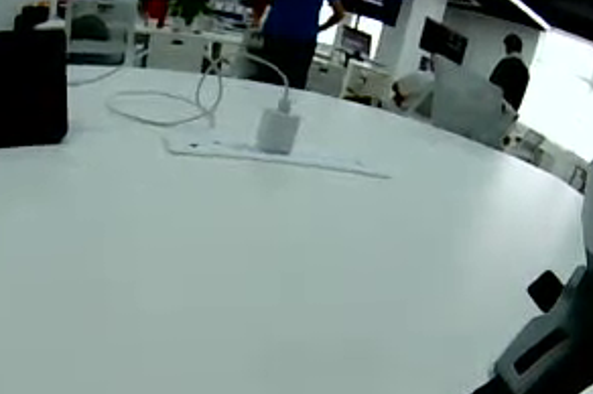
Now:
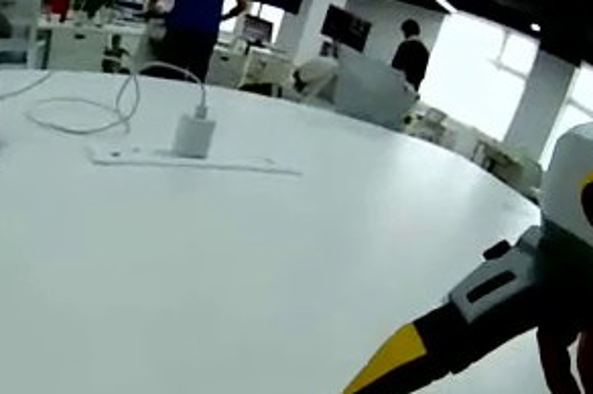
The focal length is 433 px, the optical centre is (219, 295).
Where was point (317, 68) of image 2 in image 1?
[416, 81]
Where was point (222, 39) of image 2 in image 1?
[320, 50]
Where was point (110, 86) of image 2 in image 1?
[192, 80]
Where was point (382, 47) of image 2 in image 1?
[480, 63]
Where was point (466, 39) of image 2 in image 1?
[559, 56]
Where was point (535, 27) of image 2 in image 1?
out of view
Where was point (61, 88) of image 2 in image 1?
[143, 81]
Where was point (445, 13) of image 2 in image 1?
[540, 29]
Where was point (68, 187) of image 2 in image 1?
[140, 174]
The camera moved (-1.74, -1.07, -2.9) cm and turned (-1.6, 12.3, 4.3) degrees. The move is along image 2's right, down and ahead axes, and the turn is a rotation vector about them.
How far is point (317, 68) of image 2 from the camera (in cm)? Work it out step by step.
Match in image 1: (416, 81)
Lens distortion: too large to triangulate
Depth ≈ 239.9 cm
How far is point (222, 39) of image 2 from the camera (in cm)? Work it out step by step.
Match in image 1: (320, 50)
Lens distortion: too large to triangulate
Depth ≈ 342.0 cm
